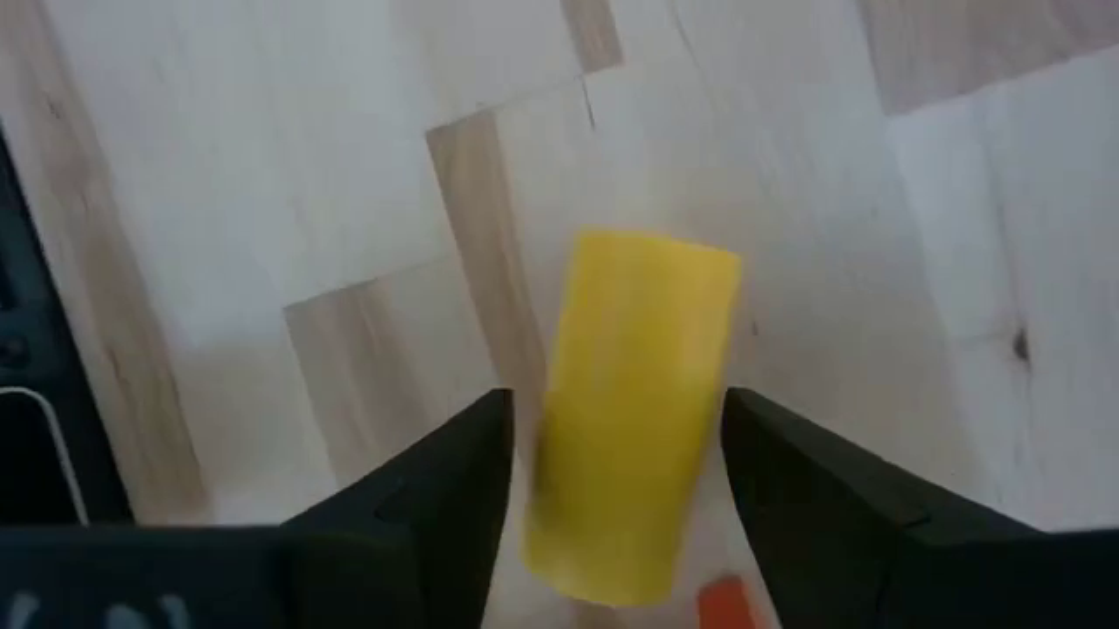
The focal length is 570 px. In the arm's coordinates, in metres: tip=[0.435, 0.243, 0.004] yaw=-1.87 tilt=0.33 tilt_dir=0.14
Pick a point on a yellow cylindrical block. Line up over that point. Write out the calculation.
Yellow cylindrical block: pixel (635, 383)
Spot straight below the gripper: (622, 414)
Error right in the picture: about 0.003 m
Error up in the picture: about 0.010 m
Picture right, in the arm's axes = (cos(yaw), sin(yaw)) = (cos(-1.87), sin(-1.87)) = (-0.295, -0.956)
Picture up, in the arm's axes = (-sin(yaw), cos(yaw)) = (0.956, -0.295)
Move = error right * picture right + error up * picture up = 0.003 * (-0.295, -0.956) + 0.010 * (0.956, -0.295) = (0.009, -0.006) m
Goal = tip + move = (0.435, 0.243) + (0.009, -0.006) = (0.444, 0.237) m
Distance to move = sqrt(0.009^2 + (-0.006)^2) = 0.011 m
Lined up before the move (within 0.02 m)? 0.011 < 0.02, so yes
